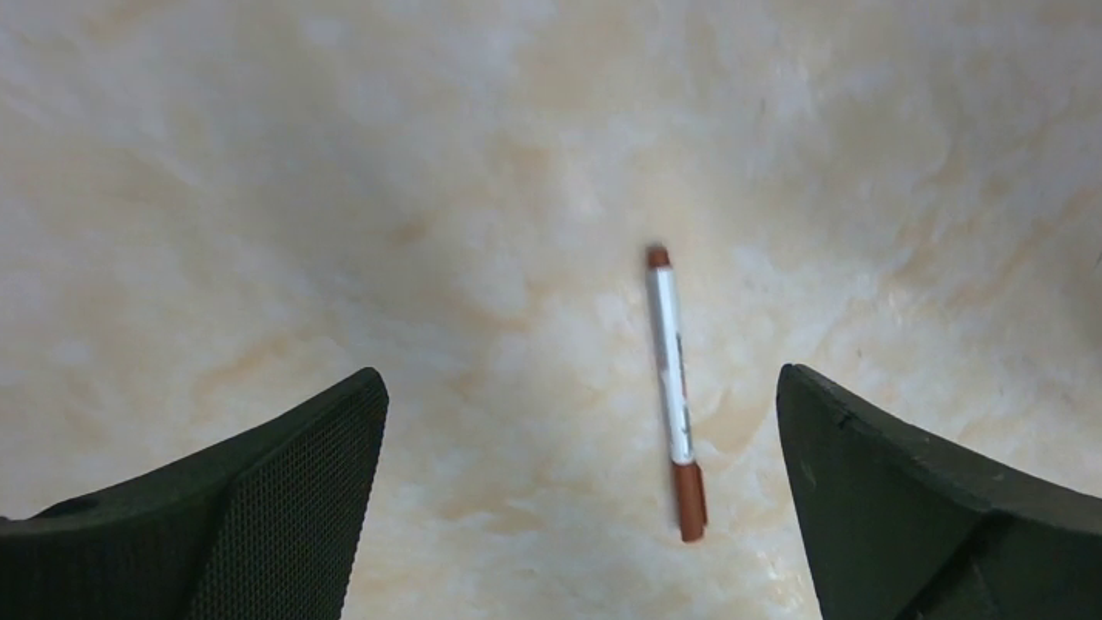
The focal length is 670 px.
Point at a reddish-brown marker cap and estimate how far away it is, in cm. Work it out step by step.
Pixel: (692, 497)
Edges: (686, 464), (696, 539)
Span in pixels = √((696 − 686)² + (539 − 464)²) = 76 px
Physical span ≈ 3.8 cm
Distance = focal length × physical span / span in pixels = 670 × 3.8 / 76 = 33.5 cm
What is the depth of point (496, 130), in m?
0.276
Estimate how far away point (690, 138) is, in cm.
28.3
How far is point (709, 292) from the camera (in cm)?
29.9
